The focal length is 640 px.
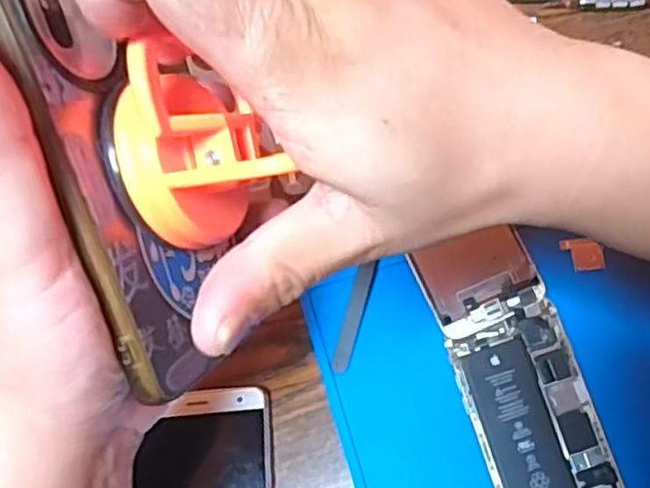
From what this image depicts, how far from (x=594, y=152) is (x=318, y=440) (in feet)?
0.73

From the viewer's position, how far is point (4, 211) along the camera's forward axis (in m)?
0.19

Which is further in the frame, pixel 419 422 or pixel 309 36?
pixel 419 422

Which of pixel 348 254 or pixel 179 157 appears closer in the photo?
pixel 348 254

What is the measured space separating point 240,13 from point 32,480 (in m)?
0.15

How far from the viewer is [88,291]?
203mm

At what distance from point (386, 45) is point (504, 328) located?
21.0 centimetres

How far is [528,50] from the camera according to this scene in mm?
199

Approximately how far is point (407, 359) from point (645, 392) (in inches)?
5.25

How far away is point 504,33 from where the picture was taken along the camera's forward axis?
0.652 ft

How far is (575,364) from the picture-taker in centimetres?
33.1

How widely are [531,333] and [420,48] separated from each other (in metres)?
0.21

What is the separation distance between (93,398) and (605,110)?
17.9 cm

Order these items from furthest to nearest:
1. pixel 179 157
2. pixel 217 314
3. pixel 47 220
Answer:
pixel 179 157 → pixel 47 220 → pixel 217 314

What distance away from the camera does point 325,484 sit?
33.6 centimetres

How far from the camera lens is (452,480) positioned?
1.054ft

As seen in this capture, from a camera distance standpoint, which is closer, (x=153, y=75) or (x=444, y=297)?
(x=153, y=75)

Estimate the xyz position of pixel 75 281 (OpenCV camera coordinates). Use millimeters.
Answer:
(-67, 12, 201)

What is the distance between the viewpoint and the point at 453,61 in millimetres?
187

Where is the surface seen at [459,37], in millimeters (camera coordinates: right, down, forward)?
(40, -58, 191)

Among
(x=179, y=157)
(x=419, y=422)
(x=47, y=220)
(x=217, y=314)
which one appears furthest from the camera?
(x=419, y=422)

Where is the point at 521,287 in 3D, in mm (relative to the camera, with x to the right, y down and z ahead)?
(111, 24, 350)

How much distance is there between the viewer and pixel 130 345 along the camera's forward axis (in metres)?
0.21
